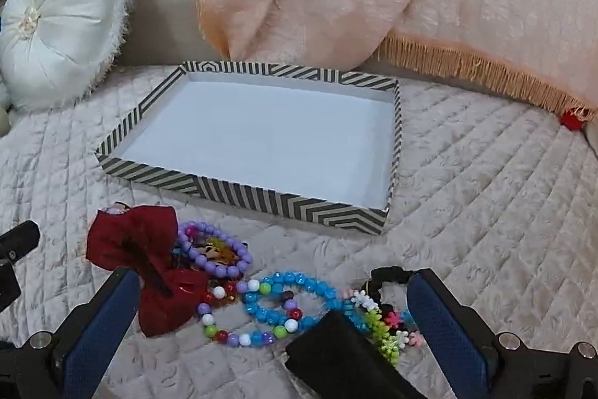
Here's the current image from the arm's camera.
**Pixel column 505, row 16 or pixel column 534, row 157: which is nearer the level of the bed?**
Pixel column 534, row 157.

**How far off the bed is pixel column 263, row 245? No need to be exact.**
0 in.

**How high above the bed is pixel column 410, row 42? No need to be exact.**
3 in.

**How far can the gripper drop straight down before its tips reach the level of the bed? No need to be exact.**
5 in.

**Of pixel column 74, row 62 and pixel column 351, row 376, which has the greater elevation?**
Pixel column 74, row 62.

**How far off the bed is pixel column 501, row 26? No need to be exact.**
5 in.

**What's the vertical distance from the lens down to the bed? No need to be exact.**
9 in.

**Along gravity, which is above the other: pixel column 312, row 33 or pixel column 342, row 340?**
Pixel column 312, row 33.

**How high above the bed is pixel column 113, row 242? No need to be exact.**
2 in.

